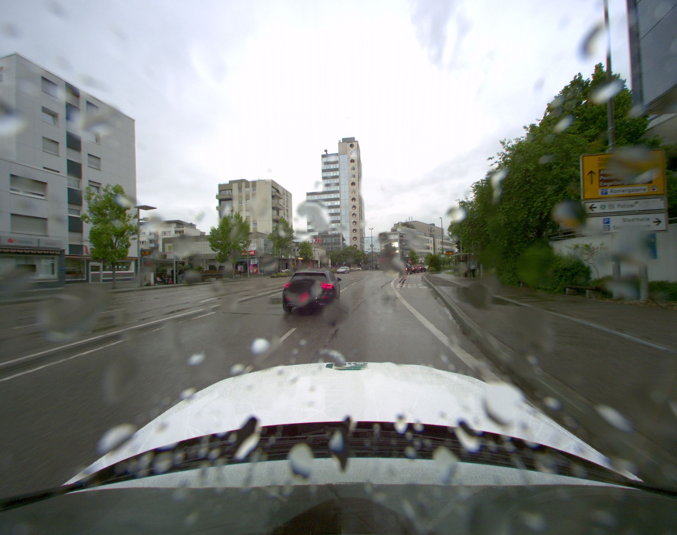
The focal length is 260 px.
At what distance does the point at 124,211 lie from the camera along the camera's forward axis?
71.1 feet

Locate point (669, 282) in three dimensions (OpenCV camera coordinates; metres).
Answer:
(11.43, 0.50, 8.65)

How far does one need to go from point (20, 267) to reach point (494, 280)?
35.0 m

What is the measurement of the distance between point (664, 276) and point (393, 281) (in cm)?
1789

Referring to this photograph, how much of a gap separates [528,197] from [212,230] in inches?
1300

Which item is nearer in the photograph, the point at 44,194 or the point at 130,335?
the point at 130,335

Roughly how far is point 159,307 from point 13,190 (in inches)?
783

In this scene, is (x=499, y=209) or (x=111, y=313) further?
(x=499, y=209)

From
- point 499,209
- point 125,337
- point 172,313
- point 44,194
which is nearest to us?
point 125,337

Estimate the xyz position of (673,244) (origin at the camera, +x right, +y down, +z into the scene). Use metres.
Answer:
(11.45, -0.78, 8.56)

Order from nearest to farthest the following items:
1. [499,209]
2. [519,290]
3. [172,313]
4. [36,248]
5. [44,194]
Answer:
[172,313] < [519,290] < [499,209] < [36,248] < [44,194]

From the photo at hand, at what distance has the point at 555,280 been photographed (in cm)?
1243

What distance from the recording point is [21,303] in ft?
35.8

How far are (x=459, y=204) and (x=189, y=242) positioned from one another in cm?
4952

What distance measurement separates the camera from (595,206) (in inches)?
348

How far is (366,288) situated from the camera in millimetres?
17400

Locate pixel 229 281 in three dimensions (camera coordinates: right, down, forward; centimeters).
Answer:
(-1139, 149, 2717)

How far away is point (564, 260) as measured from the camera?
12.6 m

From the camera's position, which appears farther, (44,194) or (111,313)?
(44,194)

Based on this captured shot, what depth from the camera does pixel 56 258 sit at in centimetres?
2099

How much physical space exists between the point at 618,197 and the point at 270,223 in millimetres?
62877

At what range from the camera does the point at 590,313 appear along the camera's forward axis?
24.3 ft

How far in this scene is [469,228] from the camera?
18059 millimetres
